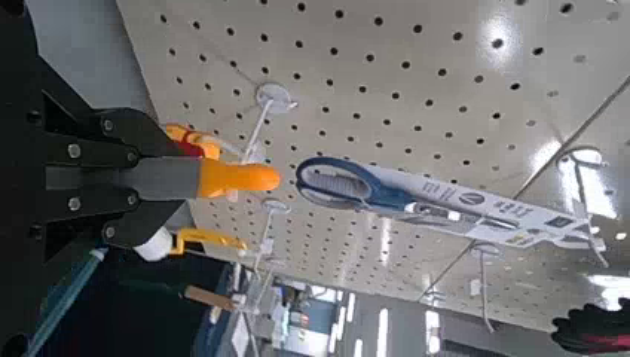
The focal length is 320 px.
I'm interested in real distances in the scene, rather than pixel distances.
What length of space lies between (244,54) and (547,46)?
8.98 inches

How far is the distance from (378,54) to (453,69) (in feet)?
0.194

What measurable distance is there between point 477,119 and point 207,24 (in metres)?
0.240

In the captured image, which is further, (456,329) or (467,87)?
(456,329)

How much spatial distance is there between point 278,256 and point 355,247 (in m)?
0.147

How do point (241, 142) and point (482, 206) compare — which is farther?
point (241, 142)

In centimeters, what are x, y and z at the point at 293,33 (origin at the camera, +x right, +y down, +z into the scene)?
(-1.8, -11.7, 25.1)

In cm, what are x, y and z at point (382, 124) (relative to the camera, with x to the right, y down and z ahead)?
(6.1, -5.4, 29.9)

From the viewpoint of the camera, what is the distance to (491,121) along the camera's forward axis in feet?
0.901

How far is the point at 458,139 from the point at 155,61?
289 mm

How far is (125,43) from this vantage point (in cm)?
32.4

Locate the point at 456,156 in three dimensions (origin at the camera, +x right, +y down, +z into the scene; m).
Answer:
(0.135, -0.025, 0.311)

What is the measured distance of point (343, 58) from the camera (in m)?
0.258

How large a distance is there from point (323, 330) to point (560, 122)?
12.126 feet

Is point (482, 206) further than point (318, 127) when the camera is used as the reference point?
No

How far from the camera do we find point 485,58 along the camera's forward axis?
237 millimetres

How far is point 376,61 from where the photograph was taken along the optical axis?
0.255 metres

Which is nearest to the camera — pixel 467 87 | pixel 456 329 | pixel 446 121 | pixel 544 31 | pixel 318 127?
pixel 544 31

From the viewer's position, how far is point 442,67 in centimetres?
24.8

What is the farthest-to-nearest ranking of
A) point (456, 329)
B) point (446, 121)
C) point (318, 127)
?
point (456, 329) → point (318, 127) → point (446, 121)

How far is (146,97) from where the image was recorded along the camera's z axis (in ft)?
1.227

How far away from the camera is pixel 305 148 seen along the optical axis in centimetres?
34.2

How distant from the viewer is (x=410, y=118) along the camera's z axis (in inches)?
11.36
